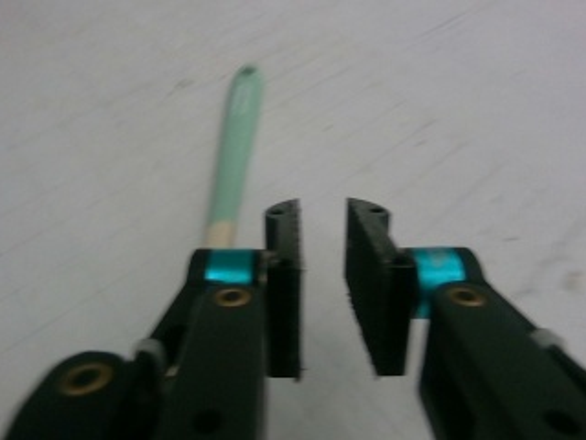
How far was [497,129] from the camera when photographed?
19.8cm

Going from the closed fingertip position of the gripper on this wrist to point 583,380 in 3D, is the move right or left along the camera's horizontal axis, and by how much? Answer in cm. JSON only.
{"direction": "right", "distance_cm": 3.5}

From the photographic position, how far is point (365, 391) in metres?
0.12

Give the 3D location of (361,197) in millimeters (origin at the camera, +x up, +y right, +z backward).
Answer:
(10, 29, -170)

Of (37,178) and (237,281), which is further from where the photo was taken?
(37,178)

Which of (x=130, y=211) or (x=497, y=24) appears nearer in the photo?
(x=130, y=211)

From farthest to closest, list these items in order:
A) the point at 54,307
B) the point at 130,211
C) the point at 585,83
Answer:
the point at 585,83
the point at 130,211
the point at 54,307

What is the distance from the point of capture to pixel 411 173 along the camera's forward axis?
179 millimetres

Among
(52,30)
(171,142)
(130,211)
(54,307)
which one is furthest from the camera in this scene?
(52,30)

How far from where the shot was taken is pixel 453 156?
0.18 m

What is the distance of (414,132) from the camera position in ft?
0.64

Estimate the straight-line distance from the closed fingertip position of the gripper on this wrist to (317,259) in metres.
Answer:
0.04

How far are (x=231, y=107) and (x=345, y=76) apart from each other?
0.07 metres

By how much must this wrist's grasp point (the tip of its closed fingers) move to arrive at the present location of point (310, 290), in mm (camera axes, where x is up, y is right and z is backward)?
(-19, 0, -31)

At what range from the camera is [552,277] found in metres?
0.15

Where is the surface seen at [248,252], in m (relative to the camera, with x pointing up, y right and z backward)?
(-0.007, -0.010, -0.084)

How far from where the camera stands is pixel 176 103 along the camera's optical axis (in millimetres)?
204

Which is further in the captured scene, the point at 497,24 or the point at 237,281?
the point at 497,24

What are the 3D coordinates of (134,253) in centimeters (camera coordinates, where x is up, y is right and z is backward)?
(-1.3, -6.1, -15.1)

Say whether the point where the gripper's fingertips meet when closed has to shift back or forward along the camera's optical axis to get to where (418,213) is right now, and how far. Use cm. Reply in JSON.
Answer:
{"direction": "forward", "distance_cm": 5.3}

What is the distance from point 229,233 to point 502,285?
0.341ft

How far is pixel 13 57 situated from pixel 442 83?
247 mm

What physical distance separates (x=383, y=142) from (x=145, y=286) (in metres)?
0.12

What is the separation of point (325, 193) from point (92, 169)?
10.5cm

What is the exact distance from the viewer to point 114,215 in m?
0.16

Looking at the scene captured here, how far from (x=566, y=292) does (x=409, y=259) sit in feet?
0.34

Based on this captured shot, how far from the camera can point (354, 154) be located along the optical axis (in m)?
0.18
